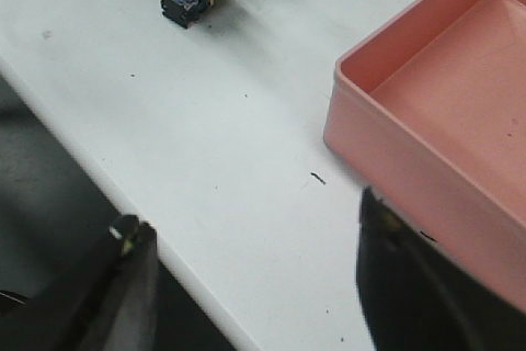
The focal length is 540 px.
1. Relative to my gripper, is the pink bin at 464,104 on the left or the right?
right
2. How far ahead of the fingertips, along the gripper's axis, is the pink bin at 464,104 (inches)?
14.8
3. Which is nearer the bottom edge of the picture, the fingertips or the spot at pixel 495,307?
the spot at pixel 495,307
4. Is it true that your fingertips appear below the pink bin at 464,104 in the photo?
yes
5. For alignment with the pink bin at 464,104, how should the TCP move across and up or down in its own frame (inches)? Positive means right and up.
(7.9, -4.3)
